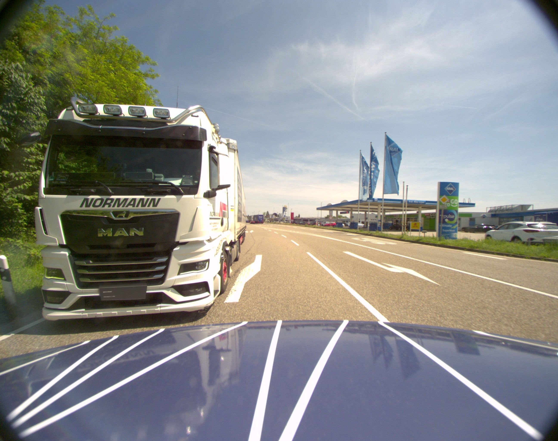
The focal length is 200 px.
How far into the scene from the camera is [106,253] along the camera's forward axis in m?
2.78

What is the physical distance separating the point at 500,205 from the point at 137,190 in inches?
2668

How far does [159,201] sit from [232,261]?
3411mm

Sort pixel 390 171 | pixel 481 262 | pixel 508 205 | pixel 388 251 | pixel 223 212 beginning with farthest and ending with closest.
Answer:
pixel 508 205, pixel 390 171, pixel 388 251, pixel 481 262, pixel 223 212

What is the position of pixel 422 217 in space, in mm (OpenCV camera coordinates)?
(33284, -1305, 45751)

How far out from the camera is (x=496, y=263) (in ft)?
24.2

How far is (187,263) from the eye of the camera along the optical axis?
3.00 m

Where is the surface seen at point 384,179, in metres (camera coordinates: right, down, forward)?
(10.10, -4.14, 18.91)

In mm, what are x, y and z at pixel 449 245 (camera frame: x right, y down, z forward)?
(9217, 1249, 10648)

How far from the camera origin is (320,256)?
29.6 feet

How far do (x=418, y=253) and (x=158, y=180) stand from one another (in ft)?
36.0

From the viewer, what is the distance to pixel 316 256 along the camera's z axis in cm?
889

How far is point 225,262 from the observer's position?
4.89m

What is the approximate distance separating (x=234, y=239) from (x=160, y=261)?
2978mm

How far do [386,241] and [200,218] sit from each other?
49.1 feet

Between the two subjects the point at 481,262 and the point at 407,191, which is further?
the point at 407,191

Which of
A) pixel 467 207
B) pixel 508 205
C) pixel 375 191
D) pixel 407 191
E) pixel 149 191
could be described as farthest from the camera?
pixel 508 205

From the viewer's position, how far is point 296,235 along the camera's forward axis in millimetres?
20902

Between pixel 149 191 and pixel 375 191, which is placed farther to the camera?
pixel 375 191

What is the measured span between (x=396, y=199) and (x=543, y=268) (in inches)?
1169

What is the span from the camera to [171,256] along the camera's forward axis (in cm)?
305

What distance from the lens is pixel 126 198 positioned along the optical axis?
288cm

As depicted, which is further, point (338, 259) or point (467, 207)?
point (467, 207)
